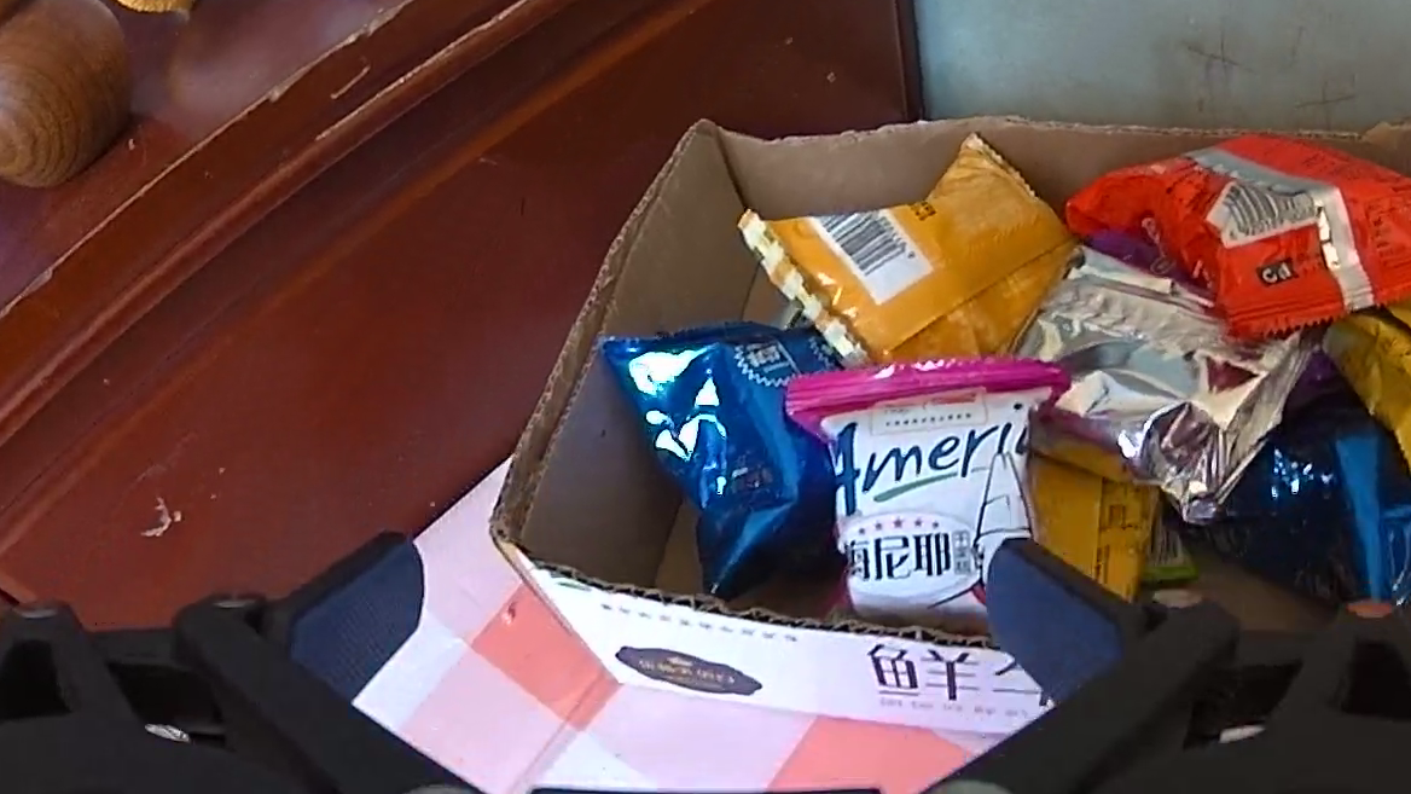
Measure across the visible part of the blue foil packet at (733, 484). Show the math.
Actual size ≈ 7.0 cm
Edges: (715, 326), (746, 590)
Size in the image = √((746 - 715)² + (590 - 326)²) = 266 px
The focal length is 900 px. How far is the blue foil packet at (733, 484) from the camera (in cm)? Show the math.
Depth = focal length × actual size / size in the image = 900 × 7.0 / 266 = 23.7 cm
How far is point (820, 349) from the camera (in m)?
0.242
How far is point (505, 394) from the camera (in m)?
0.322
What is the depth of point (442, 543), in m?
0.311
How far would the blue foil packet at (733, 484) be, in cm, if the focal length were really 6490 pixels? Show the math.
Depth = focal length × actual size / size in the image = 6490 × 7.0 / 266 = 170.8 cm
